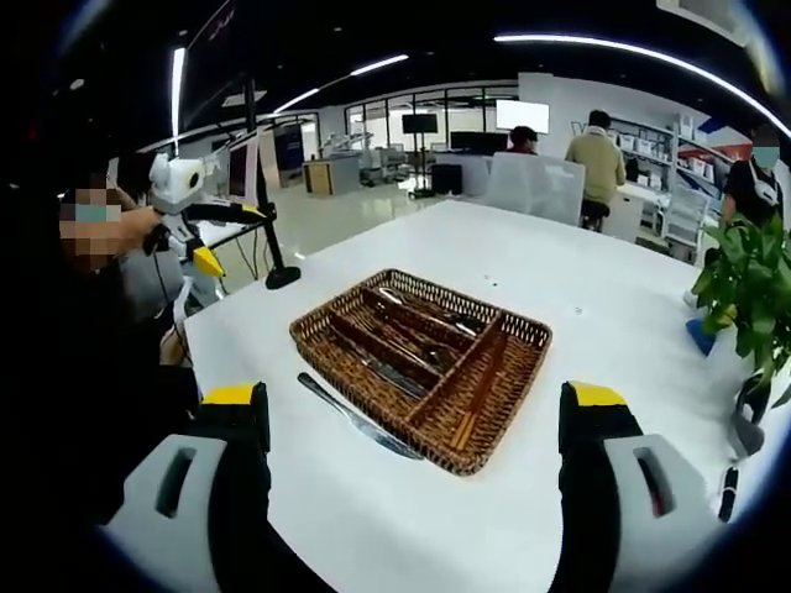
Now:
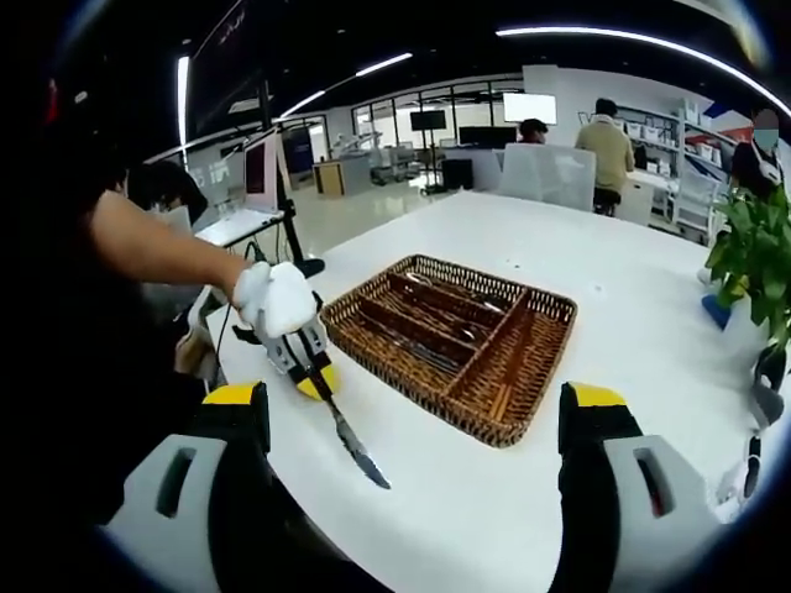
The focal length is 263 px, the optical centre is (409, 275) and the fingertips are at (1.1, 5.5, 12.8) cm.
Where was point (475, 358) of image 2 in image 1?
[439, 386]
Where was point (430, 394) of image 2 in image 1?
[391, 420]
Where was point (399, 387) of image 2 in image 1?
[363, 408]
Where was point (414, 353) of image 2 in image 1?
[381, 374]
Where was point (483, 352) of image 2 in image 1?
[449, 379]
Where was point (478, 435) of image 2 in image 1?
[439, 462]
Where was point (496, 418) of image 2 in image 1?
[458, 446]
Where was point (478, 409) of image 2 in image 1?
[440, 437]
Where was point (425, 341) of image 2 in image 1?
[393, 362]
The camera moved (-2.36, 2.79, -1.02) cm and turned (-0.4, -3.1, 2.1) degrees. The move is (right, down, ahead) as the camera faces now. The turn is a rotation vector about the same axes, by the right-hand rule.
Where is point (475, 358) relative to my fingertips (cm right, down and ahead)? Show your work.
In image 1: (439, 386)
Lens distortion: too large to triangulate
Depth by eye: about 30.3 cm
Right of the camera: about 8.1 cm
Down from the camera: about 10.2 cm
From the fingertips = (right, down, depth) - fingertips = (8.1, 10.2, 30.3) - (1.1, 5.5, 12.8) = (7.0, 4.7, 17.5) cm
Would the fingertips close on that exact spot? no
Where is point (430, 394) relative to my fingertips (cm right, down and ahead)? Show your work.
In image 1: (391, 420)
Lens distortion: too large to triangulate
Depth by eye: about 27.6 cm
Right of the camera: about 2.5 cm
Down from the camera: about 13.5 cm
From the fingertips = (right, down, depth) - fingertips = (2.5, 13.5, 27.6) - (1.1, 5.5, 12.8) = (1.4, 8.0, 14.8) cm
Would the fingertips close on that exact spot? no
